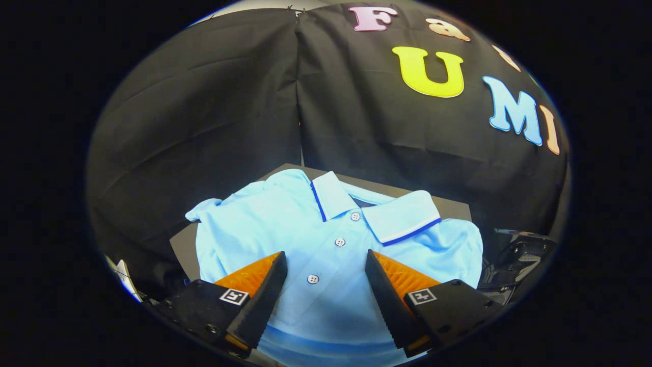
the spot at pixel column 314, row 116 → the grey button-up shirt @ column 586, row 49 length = No grey button-up shirt in this image.
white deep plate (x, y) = Not in view.
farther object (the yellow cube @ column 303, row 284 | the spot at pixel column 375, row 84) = Not in this picture.
